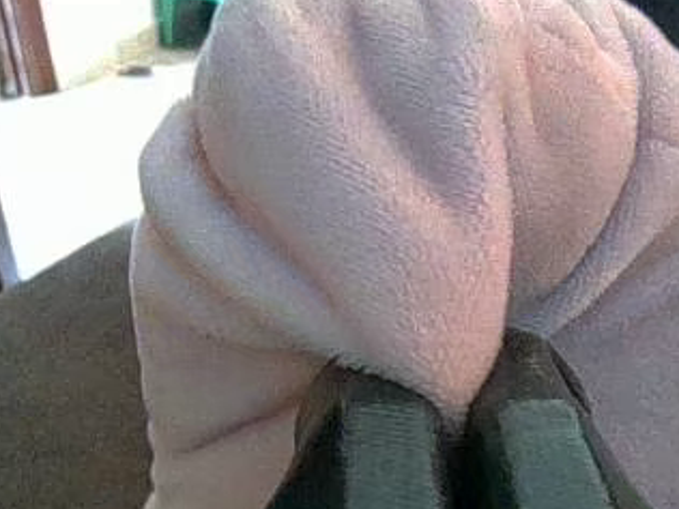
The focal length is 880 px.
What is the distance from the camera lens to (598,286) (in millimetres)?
110

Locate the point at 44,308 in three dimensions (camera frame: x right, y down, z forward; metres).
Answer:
(-0.175, 0.032, 0.525)

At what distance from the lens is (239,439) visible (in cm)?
11.5

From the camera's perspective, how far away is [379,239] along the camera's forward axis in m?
0.083

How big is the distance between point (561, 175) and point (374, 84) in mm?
28

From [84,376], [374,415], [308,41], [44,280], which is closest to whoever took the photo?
[374,415]

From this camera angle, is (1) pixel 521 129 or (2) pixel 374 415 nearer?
(2) pixel 374 415

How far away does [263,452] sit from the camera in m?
0.112

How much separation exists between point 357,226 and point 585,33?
0.169 ft

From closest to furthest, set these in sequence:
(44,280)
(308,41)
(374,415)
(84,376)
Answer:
1. (374,415)
2. (308,41)
3. (84,376)
4. (44,280)

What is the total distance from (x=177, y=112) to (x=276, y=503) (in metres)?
0.059

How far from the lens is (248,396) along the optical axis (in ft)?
0.356

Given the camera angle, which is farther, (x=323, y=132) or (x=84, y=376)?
(x=84, y=376)

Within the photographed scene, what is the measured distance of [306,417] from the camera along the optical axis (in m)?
0.081

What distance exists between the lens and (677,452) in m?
0.105

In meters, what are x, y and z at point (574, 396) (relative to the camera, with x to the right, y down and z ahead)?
(0.022, 0.013, 0.080)

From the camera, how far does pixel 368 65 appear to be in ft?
0.314

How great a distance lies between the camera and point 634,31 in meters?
0.124

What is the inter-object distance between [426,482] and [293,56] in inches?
1.95

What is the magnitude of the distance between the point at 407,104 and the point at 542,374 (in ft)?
0.104

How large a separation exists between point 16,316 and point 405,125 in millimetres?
472

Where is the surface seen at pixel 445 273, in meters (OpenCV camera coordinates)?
(0.010, 0.002, 0.082)

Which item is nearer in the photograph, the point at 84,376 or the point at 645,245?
the point at 645,245
